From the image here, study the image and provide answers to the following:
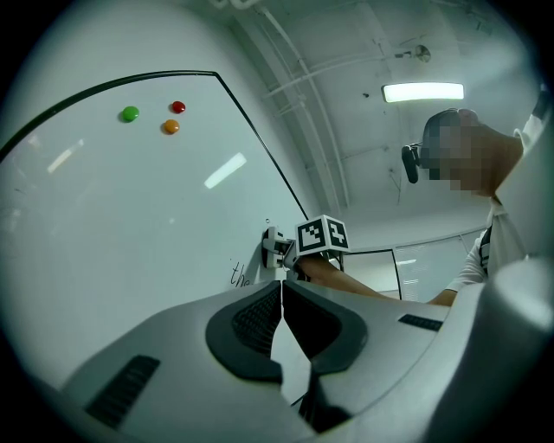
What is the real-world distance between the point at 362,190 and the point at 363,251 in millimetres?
1295

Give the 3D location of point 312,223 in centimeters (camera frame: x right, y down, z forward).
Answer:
(6.5, 0.7, 23.5)

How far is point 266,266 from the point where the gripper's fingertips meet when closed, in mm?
247

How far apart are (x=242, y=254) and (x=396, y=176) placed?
304.8 cm

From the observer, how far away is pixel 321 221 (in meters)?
0.22

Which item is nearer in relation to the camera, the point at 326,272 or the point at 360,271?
the point at 326,272

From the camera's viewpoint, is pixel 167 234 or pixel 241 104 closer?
pixel 167 234

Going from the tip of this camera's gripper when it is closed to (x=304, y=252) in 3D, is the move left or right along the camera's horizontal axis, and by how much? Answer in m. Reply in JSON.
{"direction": "right", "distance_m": 0.039}

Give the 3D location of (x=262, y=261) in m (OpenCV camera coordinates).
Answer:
(-0.040, 0.111, 0.336)

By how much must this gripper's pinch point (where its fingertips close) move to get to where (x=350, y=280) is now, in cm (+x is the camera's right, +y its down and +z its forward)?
(11.8, 5.3, 8.9)

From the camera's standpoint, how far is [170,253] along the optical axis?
163 millimetres

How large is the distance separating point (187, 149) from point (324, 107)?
1998 mm

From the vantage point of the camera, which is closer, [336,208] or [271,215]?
[271,215]

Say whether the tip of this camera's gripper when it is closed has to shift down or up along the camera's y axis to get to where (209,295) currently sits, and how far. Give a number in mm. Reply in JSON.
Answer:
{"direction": "down", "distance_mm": 81}

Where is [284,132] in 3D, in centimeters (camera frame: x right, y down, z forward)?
(9.5, -123.7, 165.5)

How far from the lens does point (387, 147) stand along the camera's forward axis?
5.438 ft

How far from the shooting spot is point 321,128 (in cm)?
175.6

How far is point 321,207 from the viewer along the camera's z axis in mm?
2912

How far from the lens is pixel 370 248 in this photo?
5.988 ft

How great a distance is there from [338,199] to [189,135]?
2.87 m

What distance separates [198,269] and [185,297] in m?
0.05

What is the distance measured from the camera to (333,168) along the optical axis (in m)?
2.19

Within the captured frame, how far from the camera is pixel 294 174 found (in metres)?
1.76

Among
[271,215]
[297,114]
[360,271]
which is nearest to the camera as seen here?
[271,215]

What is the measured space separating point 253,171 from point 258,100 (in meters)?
1.42

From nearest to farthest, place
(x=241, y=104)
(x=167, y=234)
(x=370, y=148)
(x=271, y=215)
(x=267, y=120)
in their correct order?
1. (x=167, y=234)
2. (x=271, y=215)
3. (x=241, y=104)
4. (x=267, y=120)
5. (x=370, y=148)

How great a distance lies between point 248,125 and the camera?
1.238 ft
